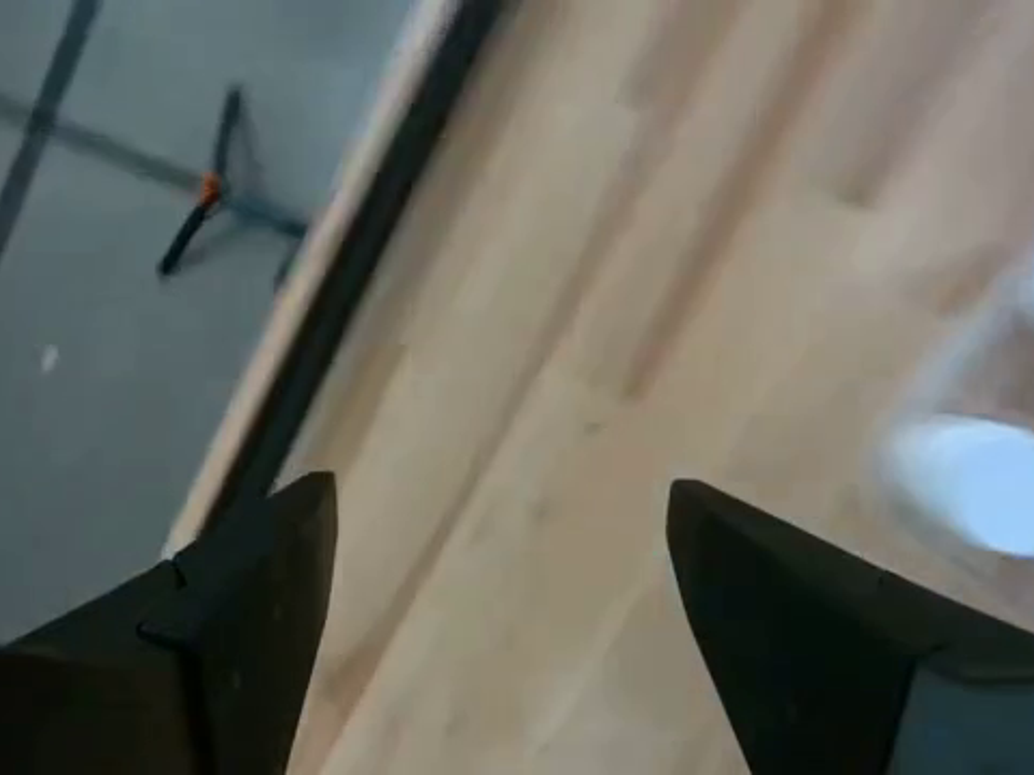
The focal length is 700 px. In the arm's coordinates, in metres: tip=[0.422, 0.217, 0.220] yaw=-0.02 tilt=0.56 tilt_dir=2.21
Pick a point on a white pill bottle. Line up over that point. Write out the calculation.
White pill bottle: at (1002, 466)
Spot straight below the gripper: (648, 472)
Error right in the image ≈ 0.110 m
Error up in the image ≈ 0.004 m
Image right, in the arm's axes = (cos(yaw), sin(yaw)) = (cos(-0.02), sin(-0.02)) = (1.000, -0.020)
Image up, in the arm's axes = (-sin(yaw), cos(yaw)) = (0.020, 1.000)
Move = error right × image right + error up × image up = 0.110 × (1.000, -0.020) + 0.004 × (0.020, 1.000) = (0.110, 0.002) m
Target = tip + move = (0.422, 0.217) + (0.110, 0.002) = (0.532, 0.219) m
Length of the move = √(0.110² + 0.002²) = 0.110 m
Lined up already (within 0.02 m)? 0.110 ≥ 0.02, so no
